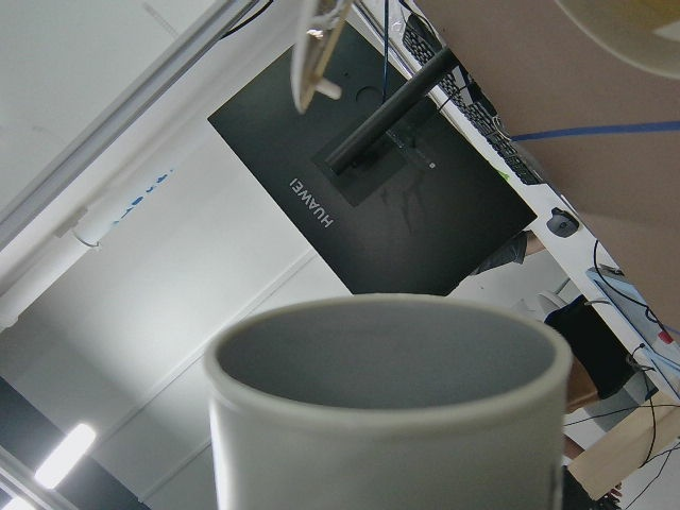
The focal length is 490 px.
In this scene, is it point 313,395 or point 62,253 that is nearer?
point 313,395

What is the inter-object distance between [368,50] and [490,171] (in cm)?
31.1

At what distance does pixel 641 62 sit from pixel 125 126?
0.651m

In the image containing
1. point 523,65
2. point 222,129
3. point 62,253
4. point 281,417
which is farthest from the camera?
point 62,253

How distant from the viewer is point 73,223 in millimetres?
2170

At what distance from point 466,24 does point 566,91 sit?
153 millimetres

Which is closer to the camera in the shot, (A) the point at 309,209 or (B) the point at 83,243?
(A) the point at 309,209

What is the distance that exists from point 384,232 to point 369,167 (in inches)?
4.59

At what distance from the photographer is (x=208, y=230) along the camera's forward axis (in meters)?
2.600

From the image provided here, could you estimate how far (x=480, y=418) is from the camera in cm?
8.9

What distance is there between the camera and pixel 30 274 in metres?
2.131

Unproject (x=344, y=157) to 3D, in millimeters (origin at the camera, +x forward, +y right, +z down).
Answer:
(773, 5, -151)

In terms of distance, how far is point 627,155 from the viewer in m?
0.507

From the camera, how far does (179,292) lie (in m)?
2.637

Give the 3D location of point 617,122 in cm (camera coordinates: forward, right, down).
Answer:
(47.8, 26.9, -12.7)

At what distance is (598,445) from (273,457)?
6.066 feet

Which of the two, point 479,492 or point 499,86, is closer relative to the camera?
point 479,492

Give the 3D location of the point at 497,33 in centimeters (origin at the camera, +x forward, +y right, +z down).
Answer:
(54.2, 17.3, -24.3)

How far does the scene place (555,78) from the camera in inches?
20.19

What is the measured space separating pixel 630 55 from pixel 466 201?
2.126ft

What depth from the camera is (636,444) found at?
1.548 m

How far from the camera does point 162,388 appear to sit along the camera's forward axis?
8.895 feet

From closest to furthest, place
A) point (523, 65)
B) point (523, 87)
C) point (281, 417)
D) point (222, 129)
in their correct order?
point (281, 417), point (523, 65), point (523, 87), point (222, 129)
